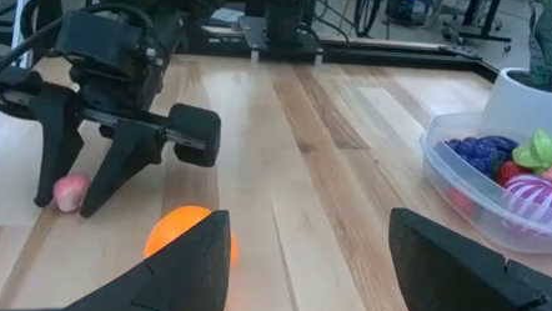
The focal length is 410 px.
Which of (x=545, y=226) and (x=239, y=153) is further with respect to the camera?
(x=239, y=153)

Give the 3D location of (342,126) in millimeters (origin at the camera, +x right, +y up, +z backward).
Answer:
(79, 34, -483)

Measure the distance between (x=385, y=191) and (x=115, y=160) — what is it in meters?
0.23

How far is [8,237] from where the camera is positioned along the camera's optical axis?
0.27 metres

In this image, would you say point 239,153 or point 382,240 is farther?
point 239,153

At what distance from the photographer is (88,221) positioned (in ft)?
0.96

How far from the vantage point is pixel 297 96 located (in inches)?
21.28

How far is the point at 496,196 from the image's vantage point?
0.990ft

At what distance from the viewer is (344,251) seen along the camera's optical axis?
298mm

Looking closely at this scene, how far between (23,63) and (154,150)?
320mm

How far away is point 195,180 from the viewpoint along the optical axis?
1.154ft

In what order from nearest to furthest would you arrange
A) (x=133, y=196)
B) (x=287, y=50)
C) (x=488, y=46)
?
(x=133, y=196) → (x=287, y=50) → (x=488, y=46)

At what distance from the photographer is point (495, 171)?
370 mm

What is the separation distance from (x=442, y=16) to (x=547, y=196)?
17.546 feet

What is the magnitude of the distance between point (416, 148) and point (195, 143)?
0.26 meters

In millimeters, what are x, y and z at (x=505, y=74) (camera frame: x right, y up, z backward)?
(278, 98, -490)

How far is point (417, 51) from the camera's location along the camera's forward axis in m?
0.76

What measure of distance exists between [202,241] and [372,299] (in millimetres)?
210

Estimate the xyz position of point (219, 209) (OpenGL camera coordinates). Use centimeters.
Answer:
(-4.5, -4.3, -32.4)

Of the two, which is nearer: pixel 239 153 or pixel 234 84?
pixel 239 153

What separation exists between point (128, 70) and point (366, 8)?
1.40 metres

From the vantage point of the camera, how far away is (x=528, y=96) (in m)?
0.46

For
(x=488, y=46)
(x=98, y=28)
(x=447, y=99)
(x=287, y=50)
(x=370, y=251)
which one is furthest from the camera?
(x=488, y=46)
